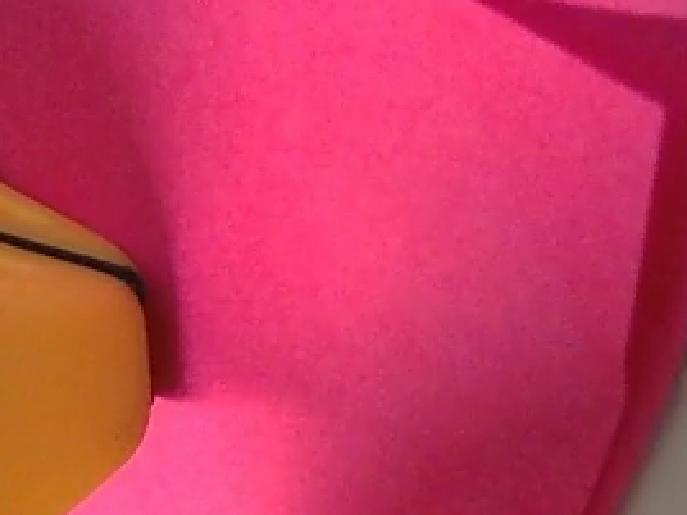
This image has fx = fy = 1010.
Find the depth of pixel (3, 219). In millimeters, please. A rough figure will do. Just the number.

86

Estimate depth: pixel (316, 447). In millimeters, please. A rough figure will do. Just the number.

79

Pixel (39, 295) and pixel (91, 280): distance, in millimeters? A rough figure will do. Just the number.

6

